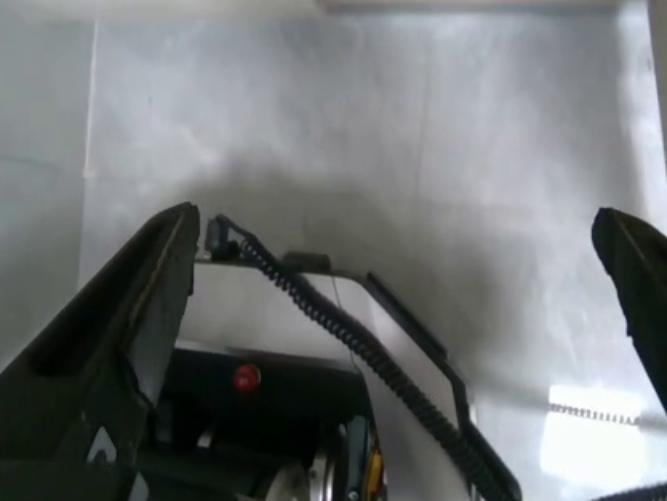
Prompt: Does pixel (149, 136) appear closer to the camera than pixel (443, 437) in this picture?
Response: No

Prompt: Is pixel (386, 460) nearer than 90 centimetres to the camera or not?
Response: Yes

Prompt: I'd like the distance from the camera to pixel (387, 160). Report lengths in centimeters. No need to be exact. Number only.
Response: 78

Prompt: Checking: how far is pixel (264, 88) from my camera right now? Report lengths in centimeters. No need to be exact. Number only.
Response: 83

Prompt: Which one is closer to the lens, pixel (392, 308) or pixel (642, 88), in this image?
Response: pixel (392, 308)

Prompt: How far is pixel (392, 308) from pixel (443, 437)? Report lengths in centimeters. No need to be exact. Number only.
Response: 14

